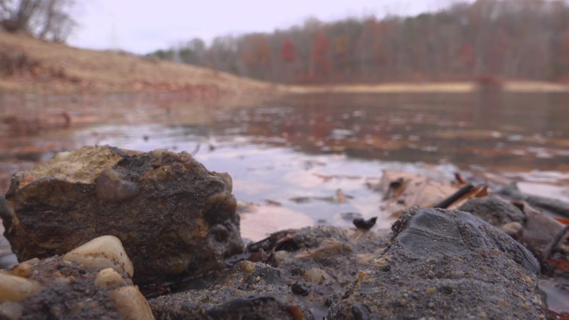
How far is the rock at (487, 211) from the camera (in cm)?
35.8
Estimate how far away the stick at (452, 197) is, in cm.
36.8
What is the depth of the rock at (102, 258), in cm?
20.4
